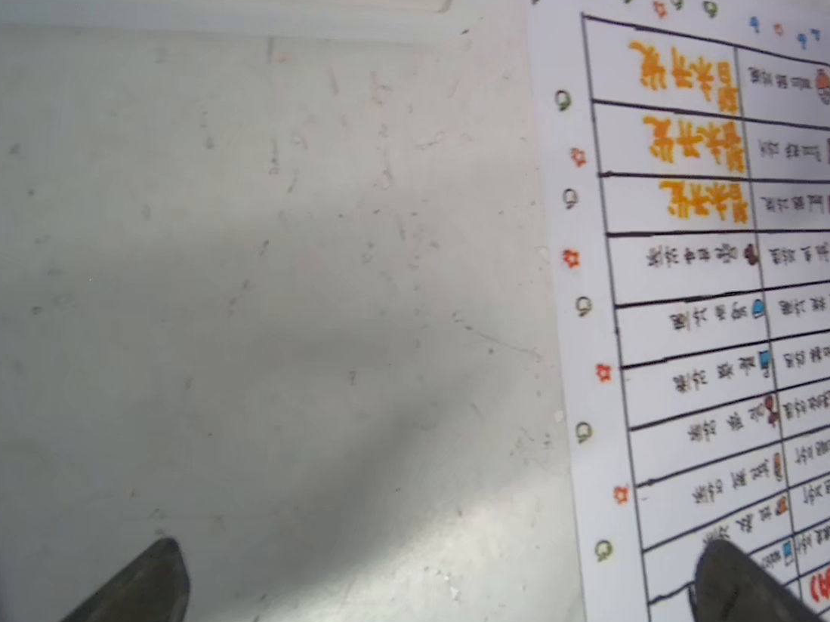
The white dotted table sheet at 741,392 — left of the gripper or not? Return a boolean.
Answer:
False
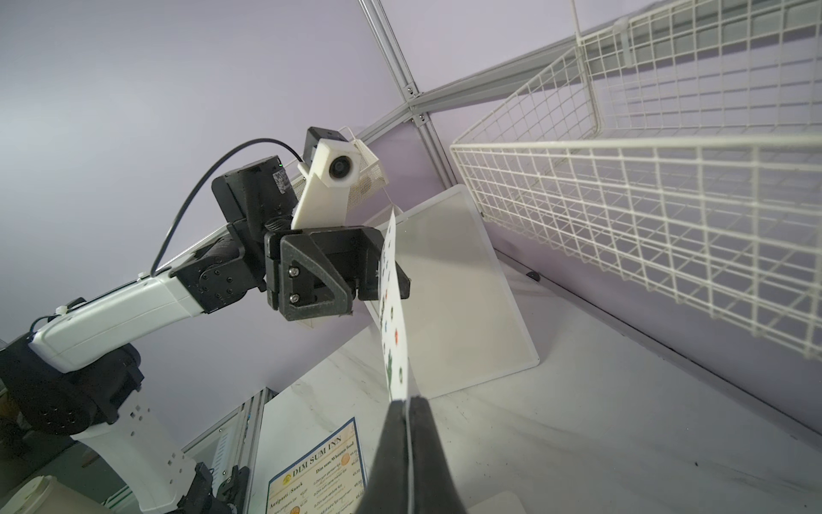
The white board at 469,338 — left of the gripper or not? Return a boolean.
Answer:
False
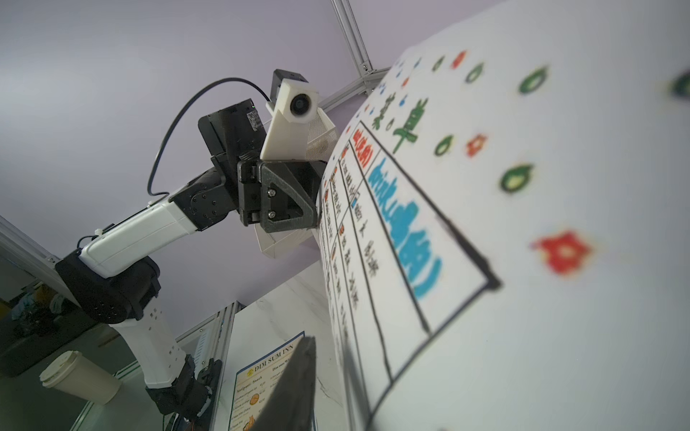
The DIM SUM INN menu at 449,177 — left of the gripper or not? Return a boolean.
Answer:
False
